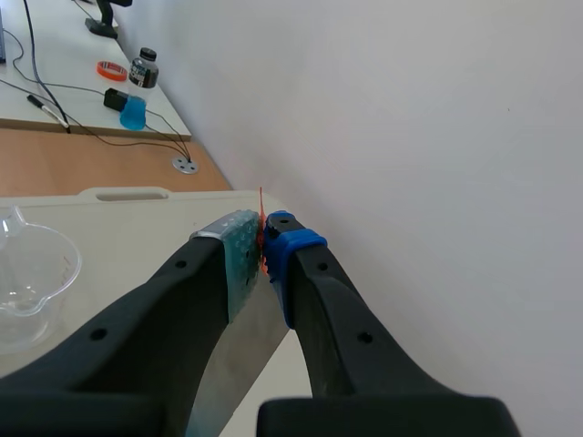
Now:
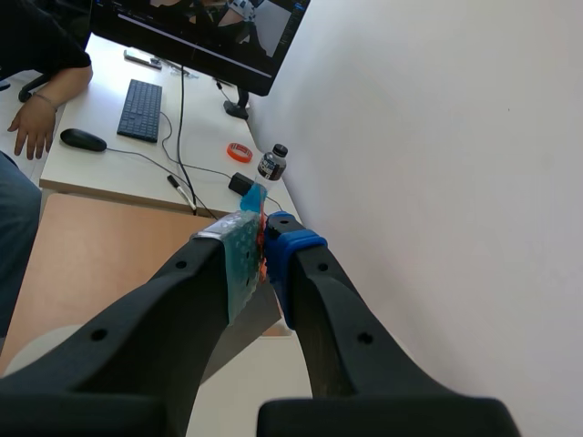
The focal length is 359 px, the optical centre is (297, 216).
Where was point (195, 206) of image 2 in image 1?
[67, 124]
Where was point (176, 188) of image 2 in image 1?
[40, 107]
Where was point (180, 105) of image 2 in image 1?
[28, 22]
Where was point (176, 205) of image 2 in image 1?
[44, 125]
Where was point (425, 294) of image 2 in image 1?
[303, 166]
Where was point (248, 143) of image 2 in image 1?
[121, 61]
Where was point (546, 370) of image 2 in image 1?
[393, 197]
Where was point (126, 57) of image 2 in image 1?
out of view
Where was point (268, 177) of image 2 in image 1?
[141, 84]
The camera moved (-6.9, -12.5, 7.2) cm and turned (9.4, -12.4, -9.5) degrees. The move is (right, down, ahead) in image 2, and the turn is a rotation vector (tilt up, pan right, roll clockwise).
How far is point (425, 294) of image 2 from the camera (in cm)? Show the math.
Same point in image 1: (303, 166)
Lens distortion: small
With the camera's turn undone = (303, 166) rotated by (-9.4, 12.4, 9.5) degrees = (385, 233)
Shift in y = 233 - 294 = -61 px
Pixels from centre = 233 - 216 = 17 px
Depth = (focal length × move down - pixels from centre × move ahead) / shift = (359 × (-12.5) - 17 × 7.2) / (-61) = (-4487.5 - 122.4) / (-61) = -4609.9 / (-61) = 75.6 cm
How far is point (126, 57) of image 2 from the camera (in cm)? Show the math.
Same point in image 1: out of view, so can't triangulate
Depth by eye ≈ 144.3 cm
